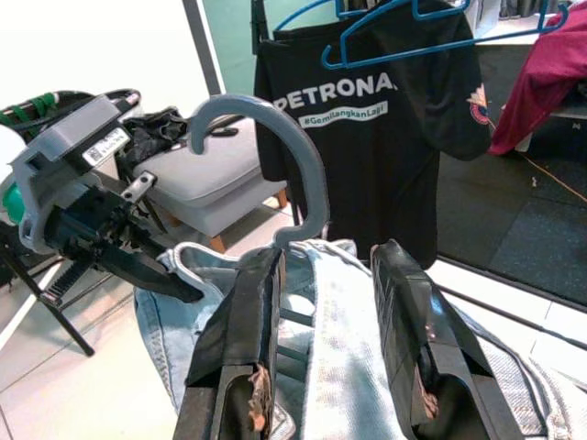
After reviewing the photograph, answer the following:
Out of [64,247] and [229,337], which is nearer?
[229,337]

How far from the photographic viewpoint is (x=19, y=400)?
0.971 metres

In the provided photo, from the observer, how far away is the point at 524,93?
1.269m

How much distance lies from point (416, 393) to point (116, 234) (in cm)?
22.5

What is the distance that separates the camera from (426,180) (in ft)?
2.426

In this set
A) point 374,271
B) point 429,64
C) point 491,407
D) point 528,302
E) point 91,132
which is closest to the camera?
point 491,407

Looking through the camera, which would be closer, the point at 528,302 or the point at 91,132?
the point at 91,132

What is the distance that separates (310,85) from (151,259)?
1.631ft

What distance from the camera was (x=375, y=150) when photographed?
0.707m

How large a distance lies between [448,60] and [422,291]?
2.020ft

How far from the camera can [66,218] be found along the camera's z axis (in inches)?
8.80

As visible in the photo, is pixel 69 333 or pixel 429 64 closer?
pixel 429 64

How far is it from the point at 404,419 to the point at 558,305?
1096 millimetres

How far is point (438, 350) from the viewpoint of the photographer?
6.4 cm

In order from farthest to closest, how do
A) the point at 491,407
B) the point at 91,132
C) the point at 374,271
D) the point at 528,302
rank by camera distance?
the point at 528,302 > the point at 91,132 > the point at 374,271 > the point at 491,407

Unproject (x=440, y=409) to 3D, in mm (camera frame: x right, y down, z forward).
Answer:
(26, 34, 64)

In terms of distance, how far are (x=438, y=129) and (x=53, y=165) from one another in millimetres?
613

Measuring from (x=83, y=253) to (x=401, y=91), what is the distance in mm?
561

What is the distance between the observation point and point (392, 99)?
64.6cm

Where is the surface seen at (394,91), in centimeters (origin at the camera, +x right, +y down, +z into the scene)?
(17.4, -21.4, 63.8)

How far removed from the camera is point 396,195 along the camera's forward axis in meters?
0.762

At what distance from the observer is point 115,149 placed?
21.8cm

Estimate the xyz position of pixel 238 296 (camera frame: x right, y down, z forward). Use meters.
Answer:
(-0.012, 0.017, 0.076)
